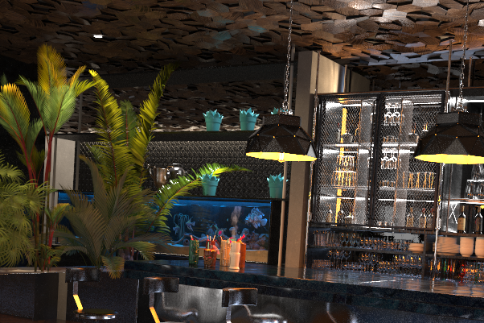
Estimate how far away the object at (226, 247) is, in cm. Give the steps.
Edge pixels: (222, 234), (222, 267)
Real span ≈ 27.1 cm
Apparent span = 267 − 234 = 33 px
Focal length ≈ 710 px
Depth = focal length × real span ÷ apparent span = 710 × 27.1 ÷ 33 = 583.1 cm
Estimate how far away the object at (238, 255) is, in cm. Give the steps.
Edge pixels: (238, 240), (237, 270)
Real span ≈ 23.8 cm
Apparent span = √((238 − 237)² + (270 − 240)²) = 30 px
Depth = focal length × real span ÷ apparent span = 710 × 23.8 ÷ 30 = 563.3 cm
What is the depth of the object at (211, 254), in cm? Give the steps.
Edge pixels: (214, 241), (210, 268)
Real span ≈ 22.1 cm
Apparent span = √((214 − 210)² + (268 − 241)²) = 27 px
Depth = focal length × real span ÷ apparent span = 710 × 22.1 ÷ 27 = 581.1 cm
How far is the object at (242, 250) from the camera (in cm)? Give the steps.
Edge pixels: (243, 235), (242, 271)
Real span ≈ 28.5 cm
Apparent span = √((243 − 242)² + (271 − 235)²) = 36 px
Depth = focal length × real span ÷ apparent span = 710 × 28.5 ÷ 36 = 562.1 cm
